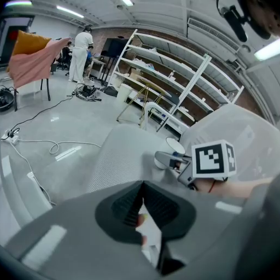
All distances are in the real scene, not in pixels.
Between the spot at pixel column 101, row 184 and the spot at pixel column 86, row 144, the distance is 60.3 cm.
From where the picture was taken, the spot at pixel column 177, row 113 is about 211.0 cm away.
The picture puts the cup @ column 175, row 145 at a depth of 25.4 cm.
